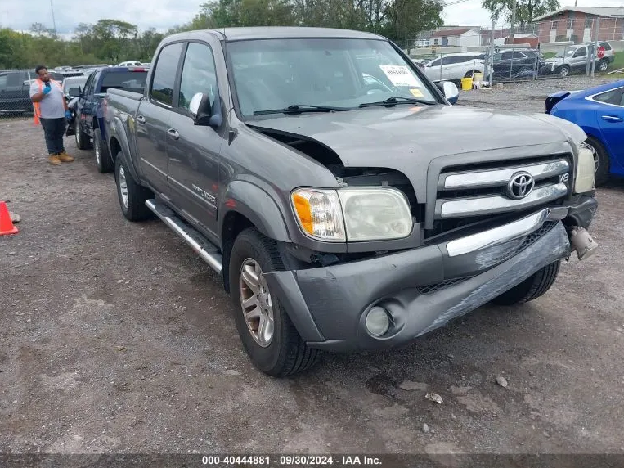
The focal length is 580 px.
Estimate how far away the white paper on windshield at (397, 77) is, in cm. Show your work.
Edge pixels: (379, 66), (419, 85)
Real size ≈ 33.6 cm
Size in the image = √((419 − 379)² + (85 − 66)²) = 44 px
Distance from the camera = focal length × real size / size in the image = 580 × 33.6 / 44 = 442.9 cm
